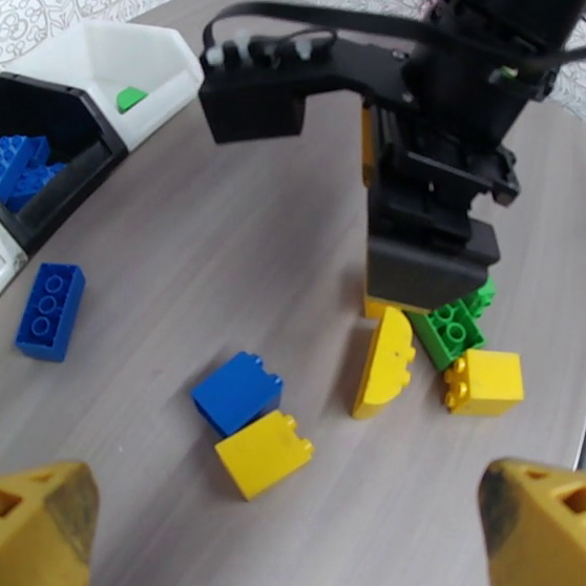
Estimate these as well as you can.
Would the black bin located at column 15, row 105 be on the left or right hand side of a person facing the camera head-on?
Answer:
right
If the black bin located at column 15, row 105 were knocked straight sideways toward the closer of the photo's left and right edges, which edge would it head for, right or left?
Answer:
left
